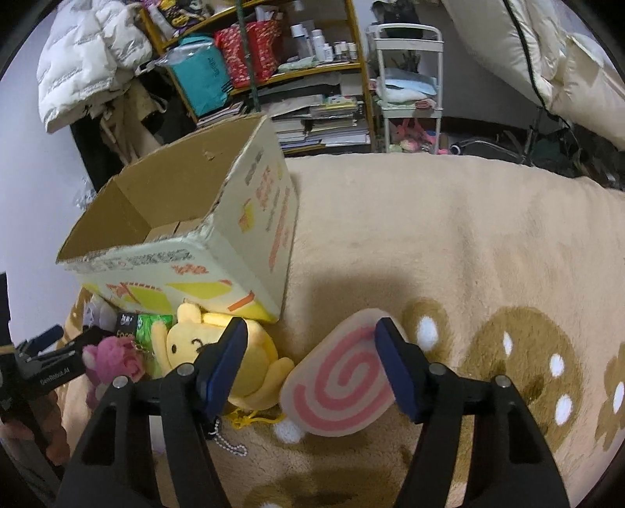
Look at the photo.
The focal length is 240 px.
How far does the camera sit from the white cart @ column 410, row 86? Roughly is fine.
Answer:
In camera coordinates, the white cart @ column 410, row 86 has a depth of 56cm.
please estimate depth for the yellow plush @ column 258, row 363
Roughly is fine.
Answer:
The estimated depth of the yellow plush @ column 258, row 363 from the camera is 15cm.
What's the distance to the pink swirl cushion @ column 344, row 386 from the camera position? Roughly is fine.
Answer:
The camera is separated from the pink swirl cushion @ column 344, row 386 by 11cm.
Quick one: depth of the box @ column 187, row 234? Roughly is fine.
Answer:
The camera's distance to the box @ column 187, row 234 comes out to 10cm.
Report the depth difference of the spot at column 395, row 204 with respect to the spot at column 215, row 378. Roughly is fine.
Answer:
The front-to-back separation from the spot at column 215, row 378 back to the spot at column 395, row 204 is 17cm.
please estimate depth for the spot at column 351, row 356
Roughly is fine.
Answer:
The spot at column 351, row 356 appears at a camera distance of 11cm.
Depth reading at the spot at column 230, row 247? Roughly is fine.
Answer:
Relative to the camera, the spot at column 230, row 247 sits at a depth of 12cm.
What's the straight distance from the pink swirl cushion @ column 344, row 386 over to the box @ column 187, row 234? Roughly is fine.
Answer:
Taking depth into account, the pink swirl cushion @ column 344, row 386 and the box @ column 187, row 234 are 11cm apart.
